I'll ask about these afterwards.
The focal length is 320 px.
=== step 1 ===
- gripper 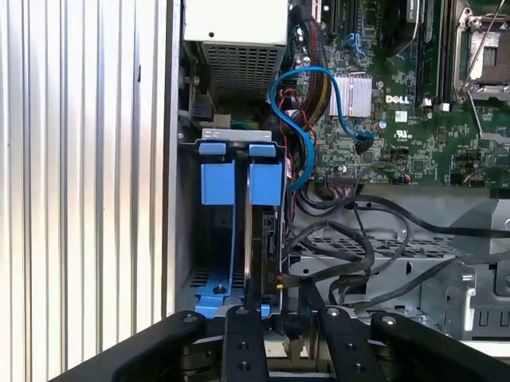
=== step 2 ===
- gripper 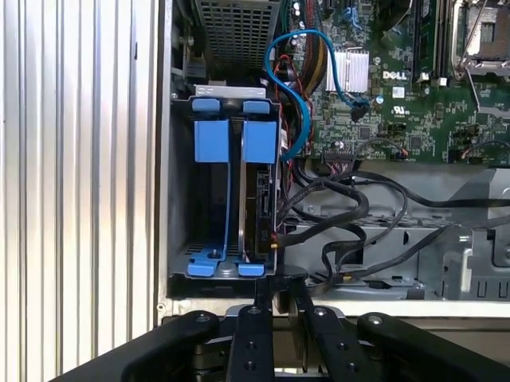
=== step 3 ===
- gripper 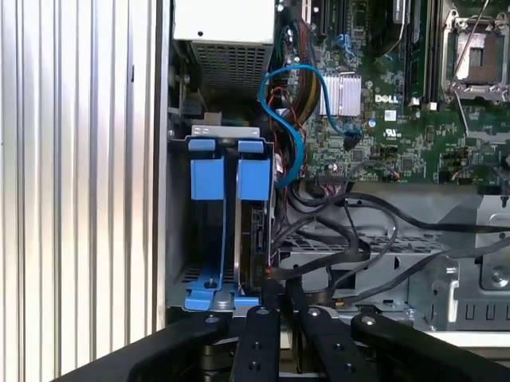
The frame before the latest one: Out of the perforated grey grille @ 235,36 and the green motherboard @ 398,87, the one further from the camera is the green motherboard.
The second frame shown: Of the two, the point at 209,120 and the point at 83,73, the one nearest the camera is the point at 209,120.
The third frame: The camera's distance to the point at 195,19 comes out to 7.5 inches.
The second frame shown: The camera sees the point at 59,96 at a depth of 13.3 inches.
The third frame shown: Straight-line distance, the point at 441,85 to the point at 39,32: 17.6 inches.
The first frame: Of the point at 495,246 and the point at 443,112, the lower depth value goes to the point at 495,246.
